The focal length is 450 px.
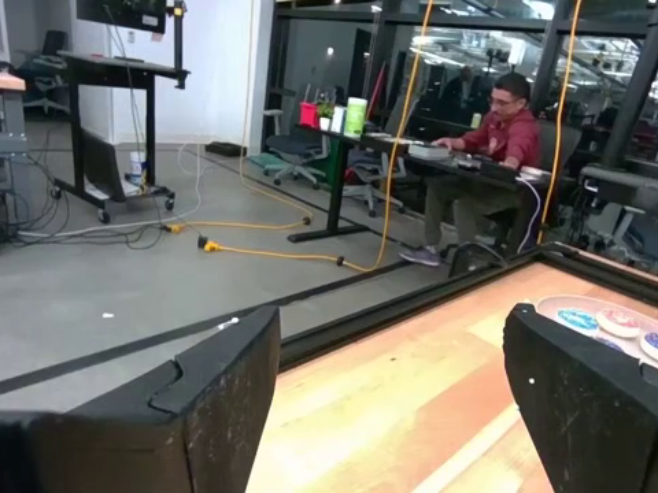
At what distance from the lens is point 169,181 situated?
357.9cm

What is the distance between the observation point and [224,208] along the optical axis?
10.632 ft

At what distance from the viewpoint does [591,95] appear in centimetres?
292.5

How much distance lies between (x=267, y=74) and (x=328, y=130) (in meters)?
2.085

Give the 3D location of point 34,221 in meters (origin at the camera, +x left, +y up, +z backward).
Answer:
(1.629, 0.140, -2.539)

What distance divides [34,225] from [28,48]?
1.925 metres

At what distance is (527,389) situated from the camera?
0.090 meters

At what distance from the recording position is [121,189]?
2.553 meters

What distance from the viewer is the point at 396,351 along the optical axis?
1.434 feet

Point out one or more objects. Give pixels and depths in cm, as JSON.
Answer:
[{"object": "seated person", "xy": [494, 144], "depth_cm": 217.9}]

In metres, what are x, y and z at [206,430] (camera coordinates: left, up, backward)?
(0.018, -0.027, -0.066)

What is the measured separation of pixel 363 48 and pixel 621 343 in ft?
11.899

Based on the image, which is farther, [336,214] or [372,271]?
[336,214]

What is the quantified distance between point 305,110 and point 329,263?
0.904 metres

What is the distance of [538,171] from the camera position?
2.032 metres

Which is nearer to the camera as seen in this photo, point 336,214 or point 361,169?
point 336,214

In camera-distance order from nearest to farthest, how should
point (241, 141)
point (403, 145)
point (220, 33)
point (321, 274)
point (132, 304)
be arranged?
point (132, 304) → point (403, 145) → point (321, 274) → point (220, 33) → point (241, 141)

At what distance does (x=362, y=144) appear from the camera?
2285 millimetres
